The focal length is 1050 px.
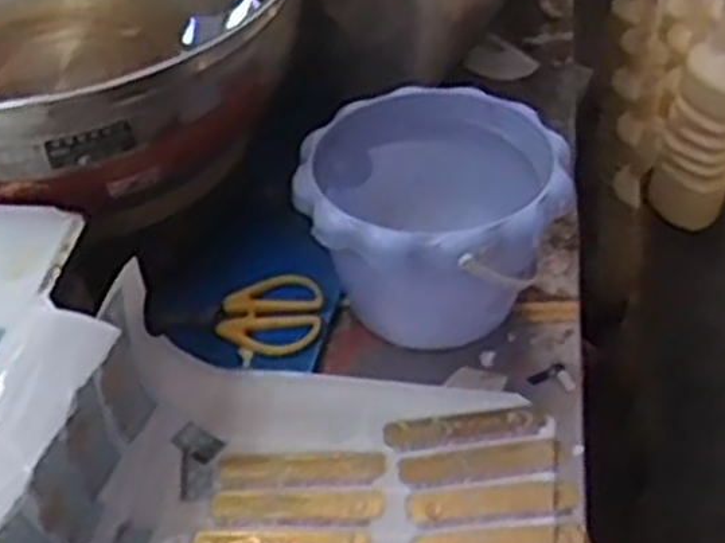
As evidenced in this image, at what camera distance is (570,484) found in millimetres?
578

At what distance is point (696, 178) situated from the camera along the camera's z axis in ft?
3.644

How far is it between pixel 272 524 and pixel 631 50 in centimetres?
136.0

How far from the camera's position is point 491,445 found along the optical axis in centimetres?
60.1

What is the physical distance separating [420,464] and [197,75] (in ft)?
0.814

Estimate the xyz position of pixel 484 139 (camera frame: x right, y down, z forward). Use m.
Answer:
(0.077, -0.083, 0.666)

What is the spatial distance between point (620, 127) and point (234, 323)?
105.9 cm

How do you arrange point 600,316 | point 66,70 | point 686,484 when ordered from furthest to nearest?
point 600,316
point 686,484
point 66,70

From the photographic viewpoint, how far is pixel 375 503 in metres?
0.570

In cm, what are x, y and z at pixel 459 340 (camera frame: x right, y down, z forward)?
(5.9, 4.3, 64.6)

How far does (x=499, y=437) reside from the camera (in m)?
0.607

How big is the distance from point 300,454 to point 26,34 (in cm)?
33.1

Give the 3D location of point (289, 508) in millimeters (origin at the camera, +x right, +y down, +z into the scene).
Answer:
(-40, 130, 571)

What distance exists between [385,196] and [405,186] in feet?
0.059

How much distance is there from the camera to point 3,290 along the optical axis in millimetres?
521

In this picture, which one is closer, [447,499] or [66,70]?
[447,499]

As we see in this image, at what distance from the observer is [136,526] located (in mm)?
572

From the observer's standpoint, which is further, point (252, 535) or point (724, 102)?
point (724, 102)

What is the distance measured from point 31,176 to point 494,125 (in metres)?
0.281

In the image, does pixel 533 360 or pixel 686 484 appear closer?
pixel 533 360

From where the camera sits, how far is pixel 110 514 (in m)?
0.571

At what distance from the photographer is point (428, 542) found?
551 mm

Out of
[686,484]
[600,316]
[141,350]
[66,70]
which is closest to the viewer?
[141,350]
